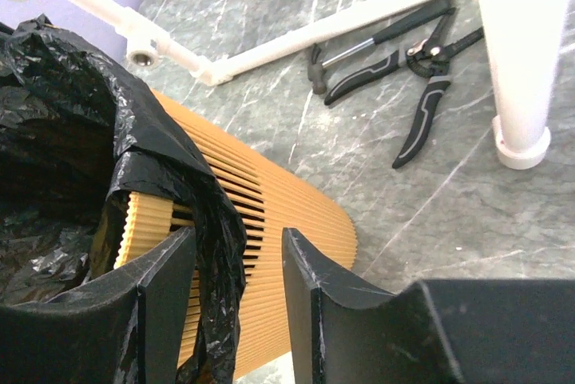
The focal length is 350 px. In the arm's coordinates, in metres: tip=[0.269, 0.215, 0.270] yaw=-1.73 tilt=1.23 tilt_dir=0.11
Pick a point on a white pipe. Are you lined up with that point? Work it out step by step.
White pipe: pixel (521, 23)
Spot straight below the gripper: (403, 264)
Offset right in the picture ≈ 0.110 m
Offset up in the picture ≈ 0.077 m
Picture right, in the arm's axes = (cos(yaw), sin(yaw)) = (cos(-1.73), sin(-1.73)) = (-0.159, -0.987)
Picture up, in the arm's axes = (-sin(yaw), cos(yaw)) = (0.987, -0.159)
Move = offset right × picture right + offset up × picture up = 0.110 × (-0.159, -0.987) + 0.077 × (0.987, -0.159) = (0.059, -0.121) m
Goal = tip + move = (0.269, 0.215) + (0.059, -0.121) = (0.328, 0.094) m
Length of the move = √(0.059² + (-0.121)²) = 0.135 m
Lined up (within 0.02 m)? 0.135 ≥ 0.02, so no
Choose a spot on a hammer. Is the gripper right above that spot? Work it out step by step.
Hammer: pixel (409, 24)
Spot straight below the gripper: (403, 264)
Offset right in the picture ≈ 0.039 m
Offset up in the picture ≈ 0.258 m
Picture right, in the arm's axes = (cos(yaw), sin(yaw)) = (cos(-1.73), sin(-1.73)) = (-0.159, -0.987)
Picture up, in the arm's axes = (-sin(yaw), cos(yaw)) = (0.987, -0.159)
Move = offset right × picture right + offset up × picture up = 0.039 × (-0.159, -0.987) + 0.258 × (0.987, -0.159) = (0.248, -0.080) m
Goal = tip + move = (0.269, 0.215) + (0.248, -0.080) = (0.517, 0.135) m
Length of the move = √(0.248² + (-0.080)²) = 0.261 m
Lined up (within 0.02 m)? 0.261 ≥ 0.02, so no
